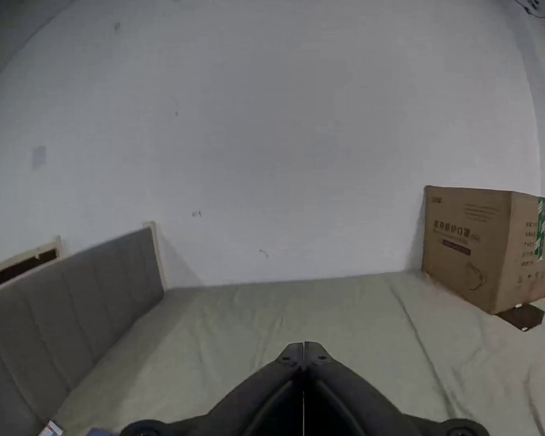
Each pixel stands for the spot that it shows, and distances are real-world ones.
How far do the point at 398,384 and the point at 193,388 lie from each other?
20.51 inches

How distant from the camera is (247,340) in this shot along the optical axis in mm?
669

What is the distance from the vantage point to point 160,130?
1.122 metres

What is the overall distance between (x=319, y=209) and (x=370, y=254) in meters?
0.379

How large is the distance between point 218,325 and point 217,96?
3.541 ft

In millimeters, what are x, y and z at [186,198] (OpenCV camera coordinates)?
(-449, -112, 1157)

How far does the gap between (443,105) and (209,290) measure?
1.707m

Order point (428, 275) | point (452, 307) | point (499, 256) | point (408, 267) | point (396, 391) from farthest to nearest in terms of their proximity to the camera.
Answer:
point (408, 267)
point (428, 275)
point (452, 307)
point (499, 256)
point (396, 391)

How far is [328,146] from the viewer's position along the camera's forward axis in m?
1.105

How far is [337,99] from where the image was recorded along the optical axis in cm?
107.0

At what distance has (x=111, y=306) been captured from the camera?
0.699 meters

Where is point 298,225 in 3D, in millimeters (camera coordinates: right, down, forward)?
(130, 35, 1153)

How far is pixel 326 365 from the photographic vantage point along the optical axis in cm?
7.7

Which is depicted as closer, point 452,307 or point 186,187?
point 452,307

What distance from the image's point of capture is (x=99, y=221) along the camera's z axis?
1.186 m

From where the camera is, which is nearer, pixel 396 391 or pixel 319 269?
pixel 396 391

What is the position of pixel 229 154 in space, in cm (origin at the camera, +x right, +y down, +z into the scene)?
(-21.6, -32.0, 112.6)

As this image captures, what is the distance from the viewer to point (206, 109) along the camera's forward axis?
3.620 ft

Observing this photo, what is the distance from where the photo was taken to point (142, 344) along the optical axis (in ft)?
2.135

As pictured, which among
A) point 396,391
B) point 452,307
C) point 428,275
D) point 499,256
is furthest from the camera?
point 428,275

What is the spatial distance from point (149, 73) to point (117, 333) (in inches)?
52.77

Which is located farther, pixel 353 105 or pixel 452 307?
pixel 353 105

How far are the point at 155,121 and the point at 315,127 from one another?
86.0 centimetres
